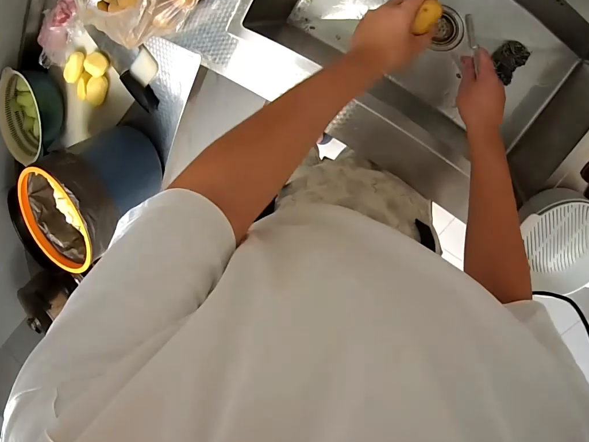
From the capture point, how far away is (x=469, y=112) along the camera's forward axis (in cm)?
45.6

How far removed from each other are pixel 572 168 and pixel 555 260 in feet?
0.64

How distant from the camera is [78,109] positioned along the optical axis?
75.2 centimetres

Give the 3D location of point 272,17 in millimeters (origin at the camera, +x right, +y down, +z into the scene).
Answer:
(-56, -417, 640)

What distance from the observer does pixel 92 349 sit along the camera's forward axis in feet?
0.57

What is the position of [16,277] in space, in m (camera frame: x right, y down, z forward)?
(-1.018, 0.181, 0.980)

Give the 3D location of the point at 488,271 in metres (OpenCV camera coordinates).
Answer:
(0.258, 0.065, 0.419)

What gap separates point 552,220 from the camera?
55.2cm

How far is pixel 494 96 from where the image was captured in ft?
1.41

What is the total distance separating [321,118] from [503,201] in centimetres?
27.5

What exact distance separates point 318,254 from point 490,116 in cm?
33.0

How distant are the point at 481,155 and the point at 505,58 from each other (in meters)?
0.34

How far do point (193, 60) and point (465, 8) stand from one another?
56.9 cm

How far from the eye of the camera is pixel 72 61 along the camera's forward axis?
2.132 feet

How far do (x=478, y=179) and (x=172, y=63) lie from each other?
1.980 feet

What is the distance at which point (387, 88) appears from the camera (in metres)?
0.70

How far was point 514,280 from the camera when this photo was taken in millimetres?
403

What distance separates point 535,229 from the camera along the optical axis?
570 millimetres
